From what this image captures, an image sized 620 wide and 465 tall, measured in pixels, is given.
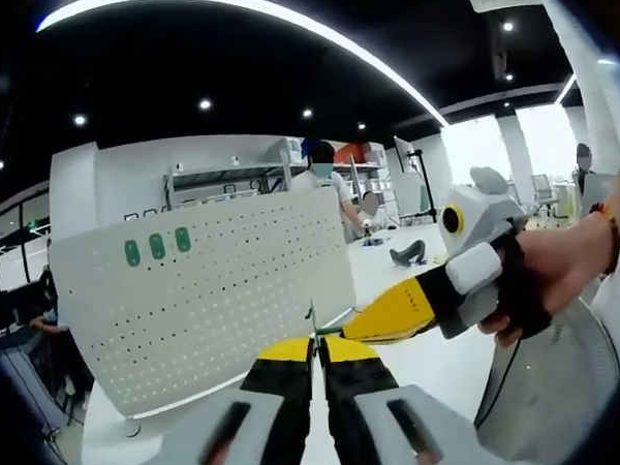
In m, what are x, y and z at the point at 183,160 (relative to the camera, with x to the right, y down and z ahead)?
(-1.699, -0.964, 2.465)

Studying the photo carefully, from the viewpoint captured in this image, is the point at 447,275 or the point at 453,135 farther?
the point at 453,135

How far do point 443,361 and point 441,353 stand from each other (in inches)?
0.89

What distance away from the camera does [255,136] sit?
3.254 metres

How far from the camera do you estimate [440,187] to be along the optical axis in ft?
16.472

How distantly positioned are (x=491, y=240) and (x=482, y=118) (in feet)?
20.853

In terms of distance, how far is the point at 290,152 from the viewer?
3.010 meters

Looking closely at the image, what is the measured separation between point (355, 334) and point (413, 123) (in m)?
6.118

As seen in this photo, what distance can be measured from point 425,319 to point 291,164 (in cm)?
305.7

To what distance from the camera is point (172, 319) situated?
0.316 metres

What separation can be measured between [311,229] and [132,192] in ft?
8.720

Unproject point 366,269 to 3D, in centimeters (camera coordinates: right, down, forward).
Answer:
(26.7, 17.4, 100.4)

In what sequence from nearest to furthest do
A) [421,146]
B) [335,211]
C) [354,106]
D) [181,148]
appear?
[335,211] → [181,148] → [354,106] → [421,146]

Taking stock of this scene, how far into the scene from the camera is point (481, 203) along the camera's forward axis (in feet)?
0.421

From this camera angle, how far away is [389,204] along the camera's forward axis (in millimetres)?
4807

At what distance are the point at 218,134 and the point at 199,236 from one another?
308.4 cm

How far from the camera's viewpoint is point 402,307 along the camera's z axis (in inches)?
3.94

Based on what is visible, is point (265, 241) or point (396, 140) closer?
point (265, 241)

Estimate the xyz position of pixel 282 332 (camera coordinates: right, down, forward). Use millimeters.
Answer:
(-64, 230, 466)

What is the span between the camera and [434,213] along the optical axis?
1.944 metres

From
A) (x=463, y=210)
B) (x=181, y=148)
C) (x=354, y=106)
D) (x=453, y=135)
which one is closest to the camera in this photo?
(x=463, y=210)

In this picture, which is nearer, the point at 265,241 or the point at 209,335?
the point at 209,335

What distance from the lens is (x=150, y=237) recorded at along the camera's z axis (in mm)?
308
